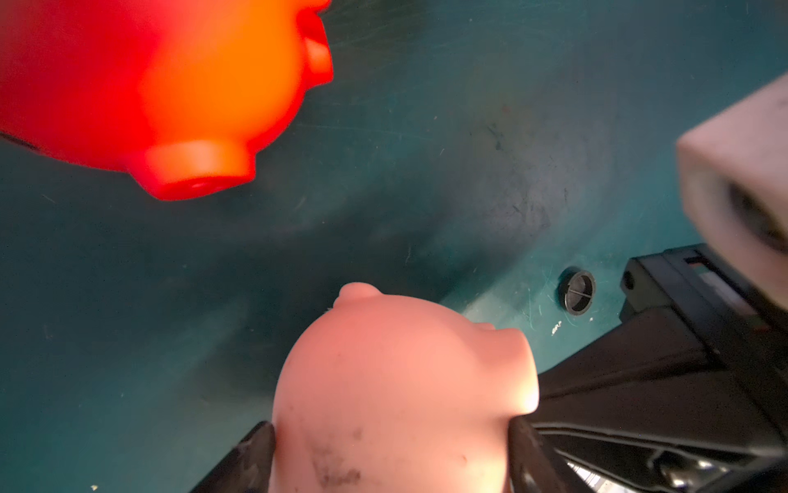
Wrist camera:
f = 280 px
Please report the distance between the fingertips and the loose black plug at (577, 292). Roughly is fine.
19 cm
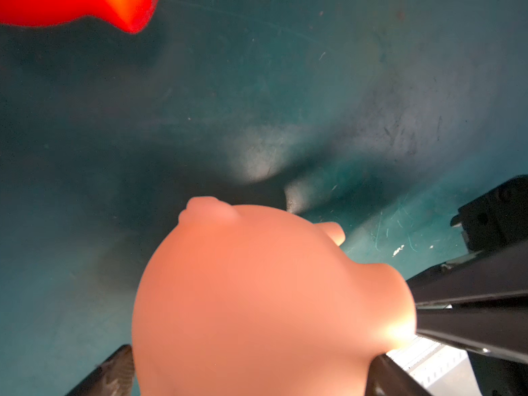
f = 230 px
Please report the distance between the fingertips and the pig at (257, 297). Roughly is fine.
3 cm
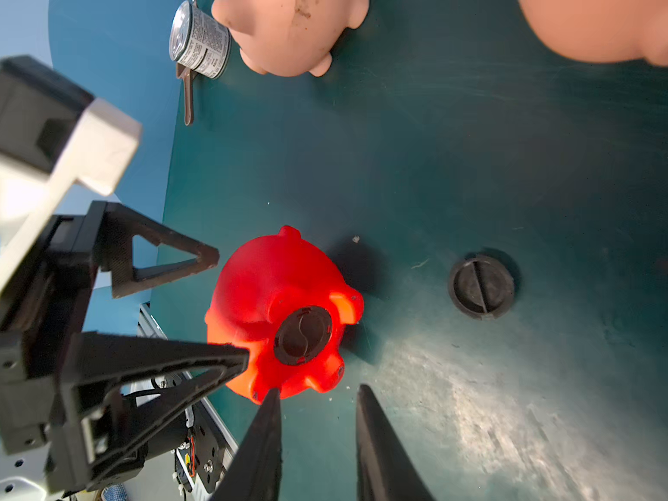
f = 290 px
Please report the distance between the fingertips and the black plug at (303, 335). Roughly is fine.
10 cm
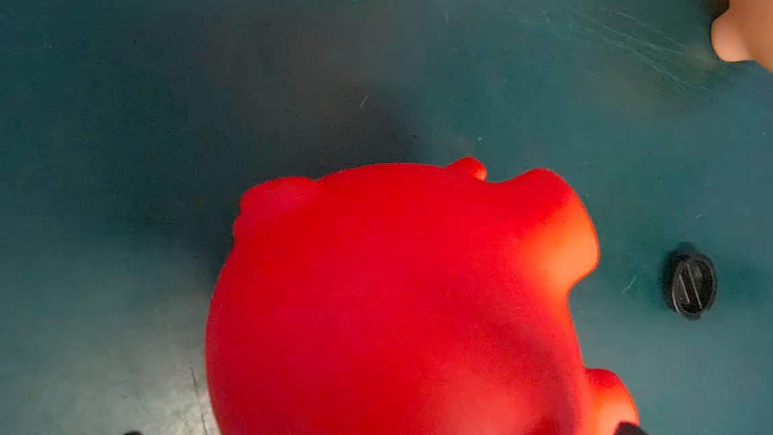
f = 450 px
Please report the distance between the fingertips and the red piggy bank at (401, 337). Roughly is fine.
2 cm
